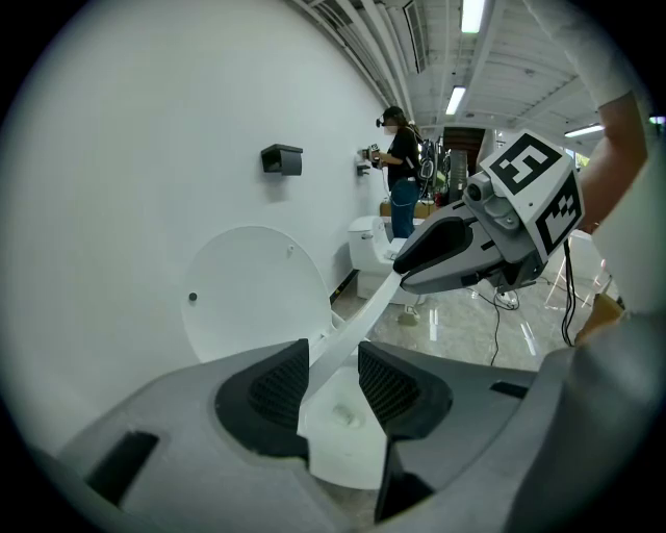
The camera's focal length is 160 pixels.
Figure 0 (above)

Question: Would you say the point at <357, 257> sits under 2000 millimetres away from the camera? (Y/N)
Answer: Y

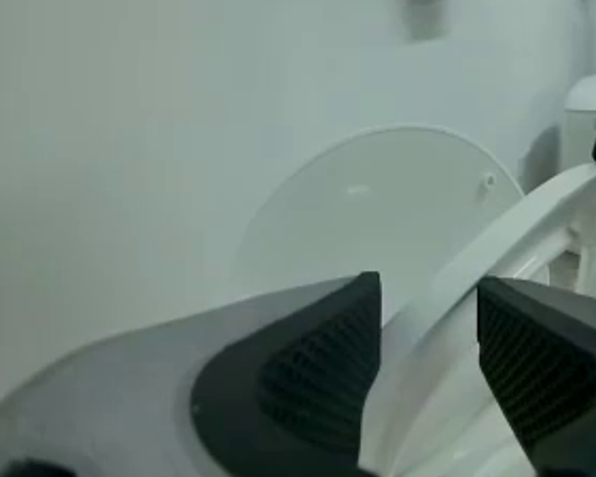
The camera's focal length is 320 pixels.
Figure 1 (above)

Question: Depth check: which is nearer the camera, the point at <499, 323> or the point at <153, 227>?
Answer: The point at <499, 323>

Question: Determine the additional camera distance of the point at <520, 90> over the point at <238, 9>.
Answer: 360 millimetres

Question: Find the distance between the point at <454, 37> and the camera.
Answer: 558 millimetres

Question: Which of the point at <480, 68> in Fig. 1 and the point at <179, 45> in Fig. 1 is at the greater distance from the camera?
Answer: The point at <480, 68> in Fig. 1

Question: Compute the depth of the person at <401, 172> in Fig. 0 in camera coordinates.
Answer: 1202 millimetres

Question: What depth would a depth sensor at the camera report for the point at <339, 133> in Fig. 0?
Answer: 1084 millimetres

